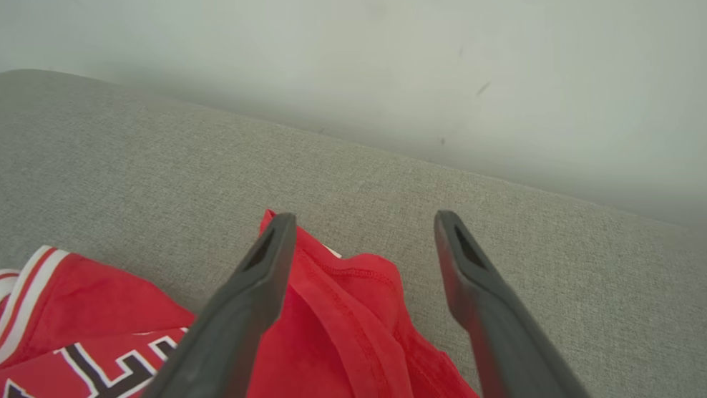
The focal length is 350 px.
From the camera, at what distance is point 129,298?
203mm

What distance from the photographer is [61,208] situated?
0.244 m

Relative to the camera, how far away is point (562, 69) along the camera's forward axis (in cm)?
29.3

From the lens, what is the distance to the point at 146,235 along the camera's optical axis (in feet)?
0.778

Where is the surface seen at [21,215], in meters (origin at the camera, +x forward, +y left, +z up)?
(0.237, 0.220, -0.011)

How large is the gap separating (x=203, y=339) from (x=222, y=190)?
0.216 metres

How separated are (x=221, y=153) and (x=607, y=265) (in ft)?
1.049

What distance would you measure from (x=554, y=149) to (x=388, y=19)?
0.220 meters

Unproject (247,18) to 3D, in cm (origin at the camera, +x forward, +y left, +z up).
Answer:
(32.3, 9.9, 16.8)

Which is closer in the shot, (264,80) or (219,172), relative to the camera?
(219,172)

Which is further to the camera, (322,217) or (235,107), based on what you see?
(235,107)

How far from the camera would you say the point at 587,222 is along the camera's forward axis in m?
0.266

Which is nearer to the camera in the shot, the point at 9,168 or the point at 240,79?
the point at 9,168

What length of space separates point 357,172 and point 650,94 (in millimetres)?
273

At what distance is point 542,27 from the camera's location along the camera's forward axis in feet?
0.887

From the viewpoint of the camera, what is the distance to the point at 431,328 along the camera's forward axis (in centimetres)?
21.6

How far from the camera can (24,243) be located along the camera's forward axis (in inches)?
8.85
